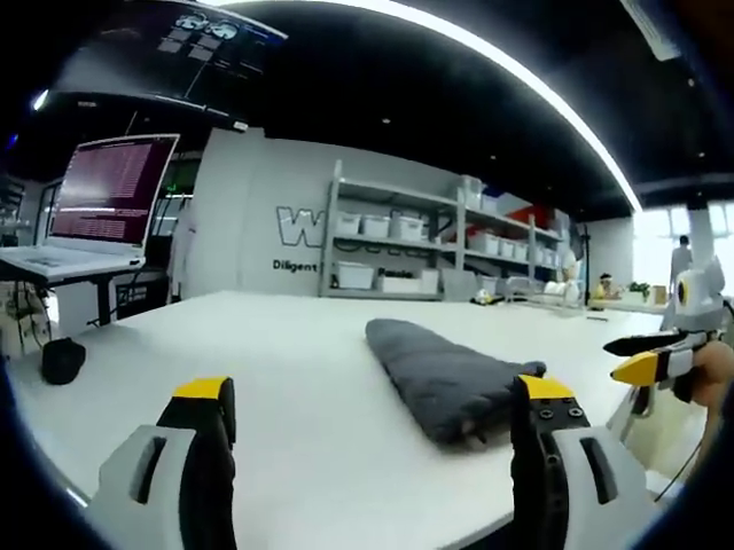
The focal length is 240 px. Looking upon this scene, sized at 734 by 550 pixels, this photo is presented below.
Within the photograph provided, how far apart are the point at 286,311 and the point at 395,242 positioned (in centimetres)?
193.6

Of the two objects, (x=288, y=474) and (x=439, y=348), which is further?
(x=439, y=348)

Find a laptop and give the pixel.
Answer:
(98, 212)

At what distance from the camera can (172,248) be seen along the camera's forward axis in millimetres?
1864

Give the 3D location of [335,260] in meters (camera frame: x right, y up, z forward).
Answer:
(-0.446, 0.168, 2.948)

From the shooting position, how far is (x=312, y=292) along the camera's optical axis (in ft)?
9.454

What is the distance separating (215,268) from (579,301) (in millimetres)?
3122

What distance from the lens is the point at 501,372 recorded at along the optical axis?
0.196 metres

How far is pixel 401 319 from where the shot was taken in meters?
0.775

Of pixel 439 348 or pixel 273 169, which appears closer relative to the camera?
pixel 439 348

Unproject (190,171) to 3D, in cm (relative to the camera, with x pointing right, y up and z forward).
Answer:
(-264.4, 150.7, 257.7)

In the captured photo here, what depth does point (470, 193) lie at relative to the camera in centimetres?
285.5

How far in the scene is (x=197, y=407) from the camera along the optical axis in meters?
0.067

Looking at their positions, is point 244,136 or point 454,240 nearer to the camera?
point 244,136

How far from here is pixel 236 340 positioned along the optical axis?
380 millimetres

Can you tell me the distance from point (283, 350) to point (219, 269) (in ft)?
8.123

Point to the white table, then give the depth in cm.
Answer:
[287,355], 35.2 cm

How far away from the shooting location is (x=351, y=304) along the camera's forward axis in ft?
3.490

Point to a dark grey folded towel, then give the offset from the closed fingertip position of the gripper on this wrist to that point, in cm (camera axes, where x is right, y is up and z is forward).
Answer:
[442,372], offset (7.3, -4.8, 9.8)

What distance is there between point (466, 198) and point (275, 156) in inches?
98.71
